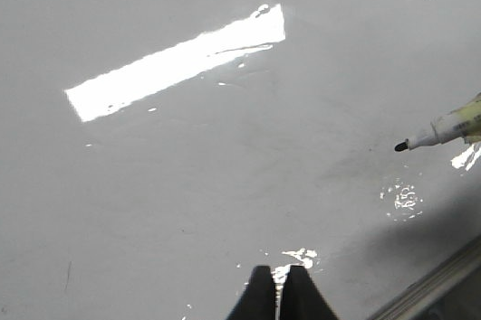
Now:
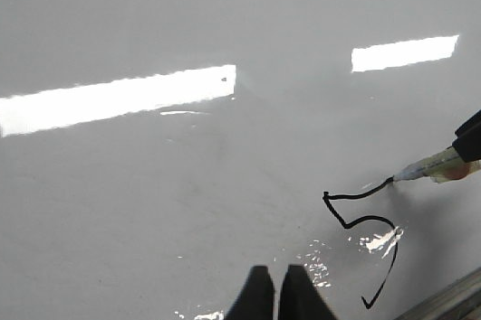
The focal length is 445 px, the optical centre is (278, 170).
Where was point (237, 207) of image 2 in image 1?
[302, 140]
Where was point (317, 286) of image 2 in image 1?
[399, 206]
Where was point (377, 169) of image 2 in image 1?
[447, 73]
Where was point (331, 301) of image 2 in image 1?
[419, 218]
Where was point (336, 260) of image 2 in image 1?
[416, 178]
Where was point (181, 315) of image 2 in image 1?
[266, 253]
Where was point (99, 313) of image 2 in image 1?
[189, 260]
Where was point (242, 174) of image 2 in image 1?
[301, 106]
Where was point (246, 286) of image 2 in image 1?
on the gripper
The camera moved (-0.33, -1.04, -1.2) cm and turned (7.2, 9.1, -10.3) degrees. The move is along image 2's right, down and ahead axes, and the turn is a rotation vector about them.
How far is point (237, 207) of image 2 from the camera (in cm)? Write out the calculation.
Same point in image 1: (302, 140)
Lens distortion: small
Corrected for the turn = (302, 140) rotated by (-7.2, -9.1, 10.3) degrees = (231, 194)
Shift in y = 194 − 207 = -13 px
Pixels from centre = 194 − 170 = 24 px
Depth = (focal length × move down − pixels from centre × move ahead) / shift = (445 × (-1.04) − 24 × (-1.2)) / (-13) = (-462.8 − (-28.8)) / (-13) = -434 / (-13) = 33.4 cm
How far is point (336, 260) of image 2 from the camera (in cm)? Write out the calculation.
Same point in image 1: (416, 178)
Lens distortion: small
Corrected for the turn = (416, 178) rotated by (-7.2, -9.1, 10.3) degrees = (335, 251)
Shift in y = 251 − 260 = -9 px, too small to triangulate
Estimated depth ≈ 37.3 cm
